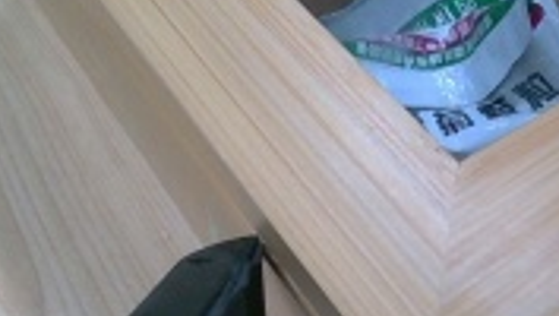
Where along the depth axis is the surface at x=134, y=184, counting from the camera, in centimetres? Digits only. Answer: 20.8
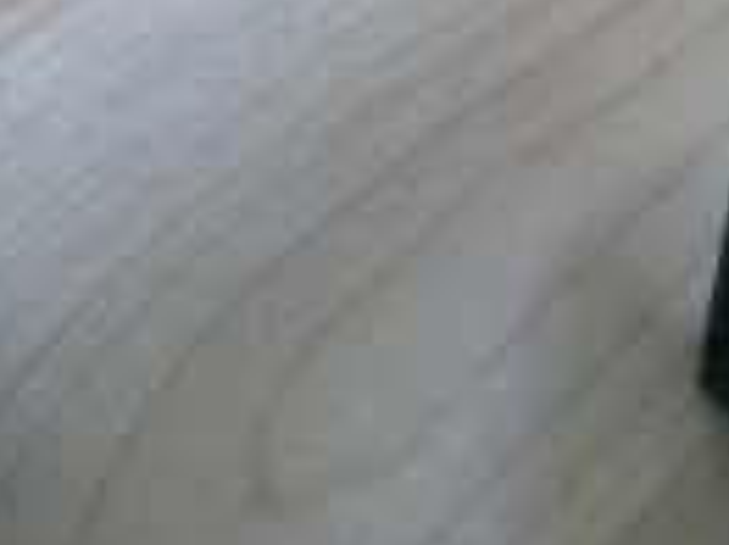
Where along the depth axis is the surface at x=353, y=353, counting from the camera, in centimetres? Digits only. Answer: 10.3
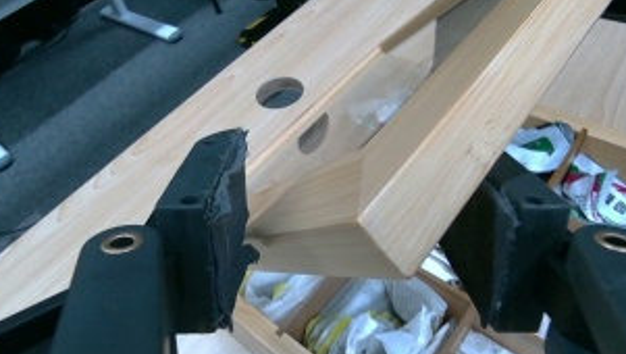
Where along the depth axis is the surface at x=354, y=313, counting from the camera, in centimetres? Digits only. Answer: 24.9
